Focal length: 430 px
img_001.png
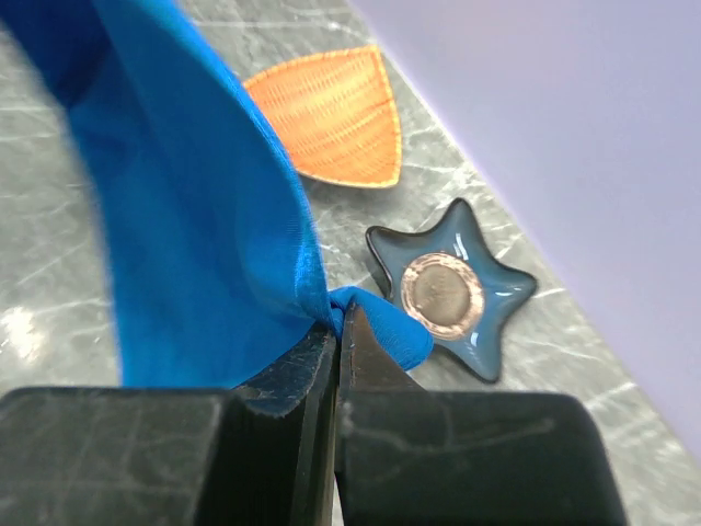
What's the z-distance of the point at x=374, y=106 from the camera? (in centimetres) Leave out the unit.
57

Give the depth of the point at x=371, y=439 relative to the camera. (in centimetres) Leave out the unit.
3

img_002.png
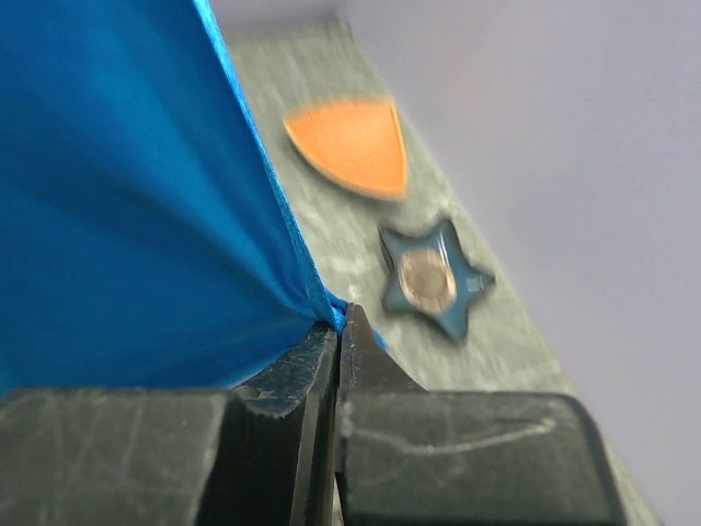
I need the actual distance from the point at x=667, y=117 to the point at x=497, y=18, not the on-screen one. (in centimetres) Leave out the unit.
28

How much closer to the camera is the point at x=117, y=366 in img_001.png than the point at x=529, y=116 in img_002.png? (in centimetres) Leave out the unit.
23

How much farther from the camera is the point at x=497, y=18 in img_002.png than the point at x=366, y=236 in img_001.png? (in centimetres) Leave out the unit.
14

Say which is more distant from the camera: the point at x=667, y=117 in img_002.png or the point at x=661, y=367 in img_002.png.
point at x=661, y=367 in img_002.png

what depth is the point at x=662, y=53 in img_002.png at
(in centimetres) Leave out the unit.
48

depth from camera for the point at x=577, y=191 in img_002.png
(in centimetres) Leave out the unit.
62

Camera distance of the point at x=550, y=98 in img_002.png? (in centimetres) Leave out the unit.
61

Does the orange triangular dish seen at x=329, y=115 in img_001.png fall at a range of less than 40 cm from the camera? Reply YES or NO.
NO

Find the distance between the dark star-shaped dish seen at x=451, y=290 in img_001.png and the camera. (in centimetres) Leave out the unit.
52

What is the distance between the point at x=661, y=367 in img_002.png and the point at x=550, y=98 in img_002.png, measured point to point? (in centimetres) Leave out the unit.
42

